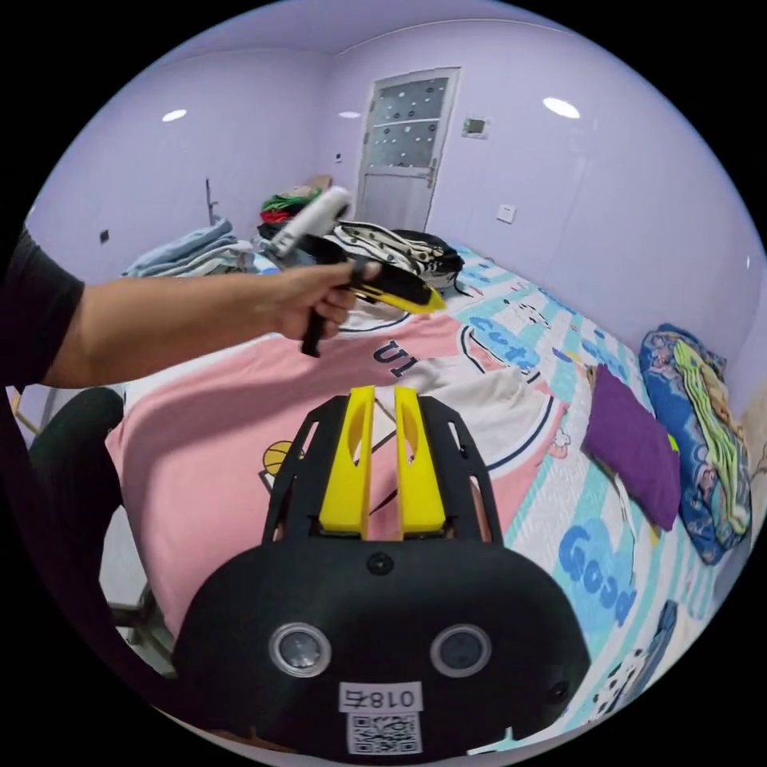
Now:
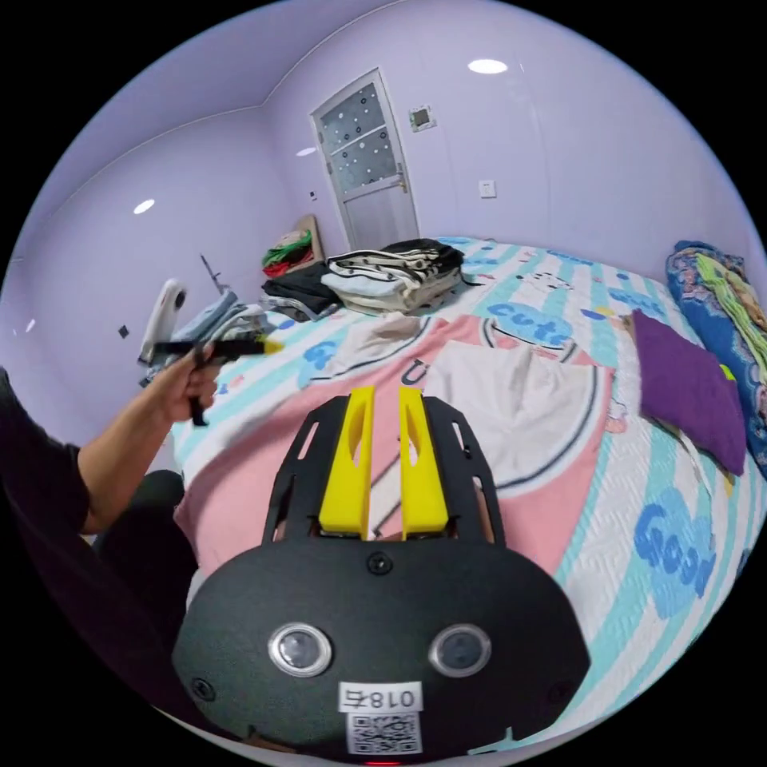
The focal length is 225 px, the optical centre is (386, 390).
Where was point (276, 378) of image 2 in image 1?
hidden
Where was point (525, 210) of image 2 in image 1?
[532, 245]
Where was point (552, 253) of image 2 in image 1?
[542, 292]
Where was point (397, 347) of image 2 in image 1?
[376, 325]
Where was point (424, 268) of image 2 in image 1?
[426, 261]
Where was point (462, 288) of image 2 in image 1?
[451, 292]
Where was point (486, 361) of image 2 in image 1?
[457, 363]
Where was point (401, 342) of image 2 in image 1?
[381, 321]
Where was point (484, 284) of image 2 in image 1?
[472, 296]
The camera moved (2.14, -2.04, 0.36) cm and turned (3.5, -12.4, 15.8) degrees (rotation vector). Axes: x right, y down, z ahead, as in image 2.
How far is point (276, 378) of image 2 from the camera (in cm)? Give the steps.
Match in image 1: hidden, so can't triangulate
Estimated depth ~ 41.0 cm
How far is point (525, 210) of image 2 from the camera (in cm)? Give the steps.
Match in image 1: (532, 245)
Lens distortion: too large to triangulate
Estimated depth ~ 70.8 cm
